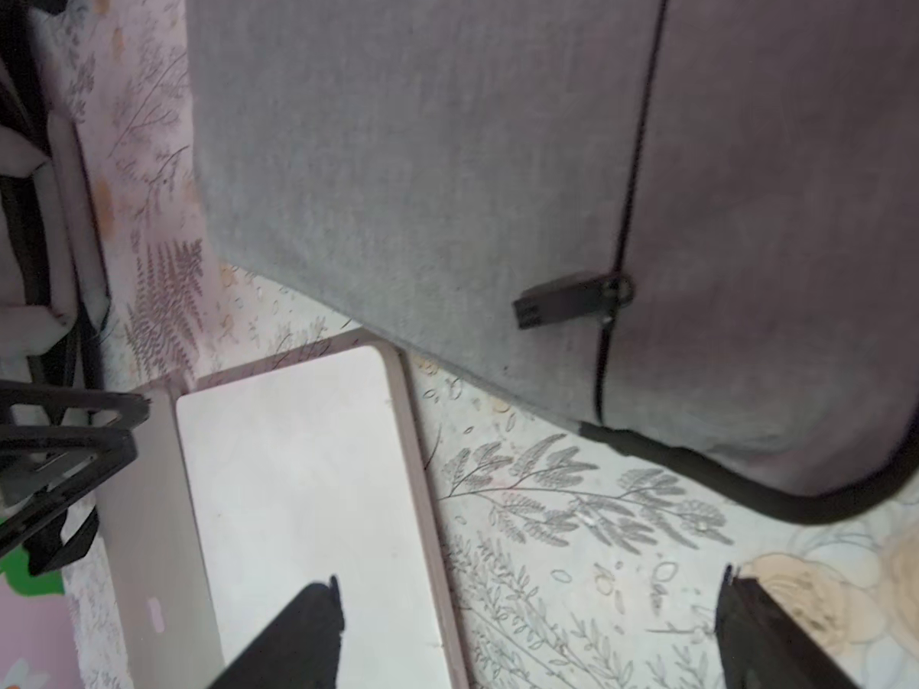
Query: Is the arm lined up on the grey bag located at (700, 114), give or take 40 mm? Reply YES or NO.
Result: NO
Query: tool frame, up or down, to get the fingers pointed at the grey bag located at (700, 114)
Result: up
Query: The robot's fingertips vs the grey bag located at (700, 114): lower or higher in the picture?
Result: lower
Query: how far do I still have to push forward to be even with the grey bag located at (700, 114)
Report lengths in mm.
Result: 48 mm
